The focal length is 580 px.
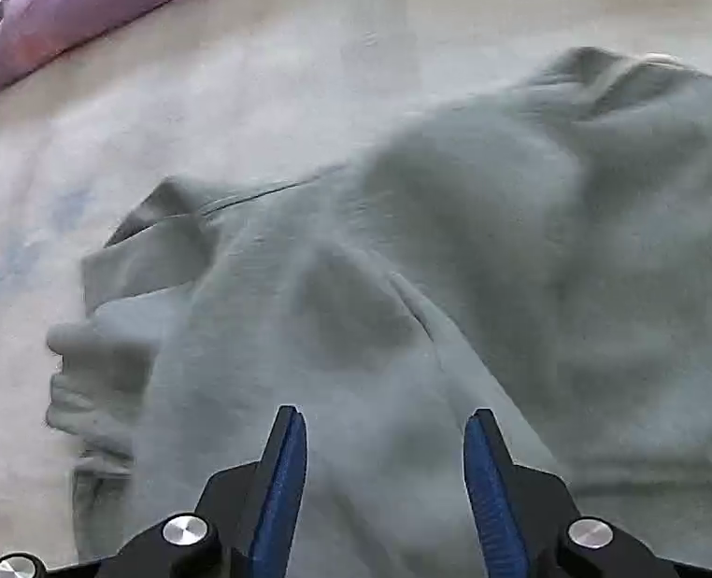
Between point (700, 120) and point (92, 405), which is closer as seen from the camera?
point (700, 120)

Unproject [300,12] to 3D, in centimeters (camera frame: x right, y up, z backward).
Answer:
(-5.1, 24.3, -46.6)

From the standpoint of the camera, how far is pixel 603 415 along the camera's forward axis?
0.230 meters

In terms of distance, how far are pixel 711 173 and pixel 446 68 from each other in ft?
0.650

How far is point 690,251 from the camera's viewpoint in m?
0.234

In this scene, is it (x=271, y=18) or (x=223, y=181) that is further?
(x=271, y=18)

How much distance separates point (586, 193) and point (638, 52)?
14.4cm

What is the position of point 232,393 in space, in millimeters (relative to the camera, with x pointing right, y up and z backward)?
(-58, -49, -262)

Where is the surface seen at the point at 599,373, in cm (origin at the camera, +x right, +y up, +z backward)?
(10.7, -3.8, -23.6)

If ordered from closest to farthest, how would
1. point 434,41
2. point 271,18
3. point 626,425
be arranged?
point 626,425 → point 434,41 → point 271,18

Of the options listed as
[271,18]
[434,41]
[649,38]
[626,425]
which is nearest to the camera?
[626,425]

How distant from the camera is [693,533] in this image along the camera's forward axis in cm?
19.9

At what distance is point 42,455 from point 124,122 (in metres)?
0.317

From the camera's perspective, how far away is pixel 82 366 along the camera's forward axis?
35.5cm

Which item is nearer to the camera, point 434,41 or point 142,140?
point 434,41

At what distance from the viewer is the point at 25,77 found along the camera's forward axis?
26.98 inches

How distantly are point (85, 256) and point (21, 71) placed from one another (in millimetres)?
431

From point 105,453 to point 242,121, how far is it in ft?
0.876

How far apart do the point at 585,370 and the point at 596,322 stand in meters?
0.022

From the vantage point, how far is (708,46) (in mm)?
294

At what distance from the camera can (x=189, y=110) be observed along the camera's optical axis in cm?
47.4

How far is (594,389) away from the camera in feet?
0.772

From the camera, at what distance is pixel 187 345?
0.280 meters
